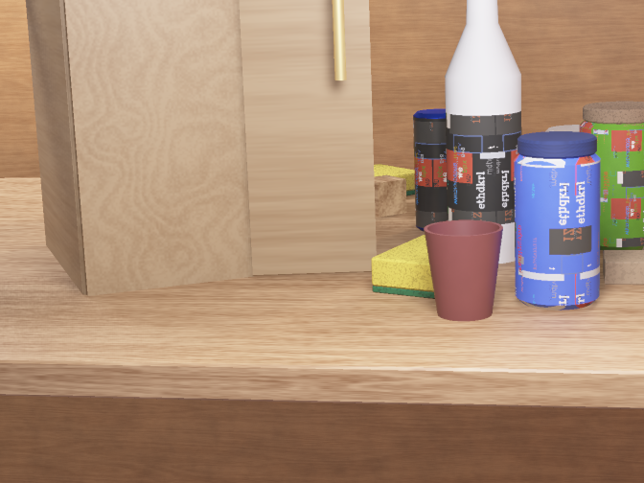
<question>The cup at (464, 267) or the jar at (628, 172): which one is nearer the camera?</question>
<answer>The cup.</answer>
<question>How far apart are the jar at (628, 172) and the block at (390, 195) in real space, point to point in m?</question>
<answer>About 0.34 meters.</answer>
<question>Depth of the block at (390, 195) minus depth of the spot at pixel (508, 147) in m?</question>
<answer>About 0.28 meters.</answer>
